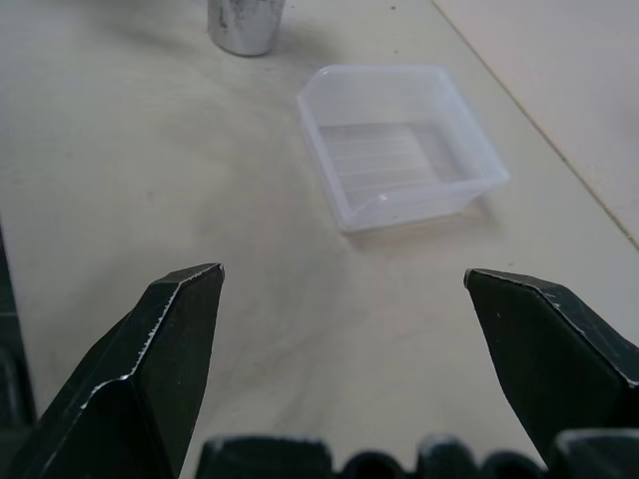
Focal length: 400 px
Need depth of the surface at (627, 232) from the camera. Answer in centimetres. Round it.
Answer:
roughly 32cm
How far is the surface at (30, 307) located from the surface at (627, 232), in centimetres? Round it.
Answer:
roughly 41cm
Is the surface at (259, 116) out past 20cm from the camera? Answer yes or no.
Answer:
yes
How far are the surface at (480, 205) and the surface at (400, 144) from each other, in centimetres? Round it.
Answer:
roughly 7cm
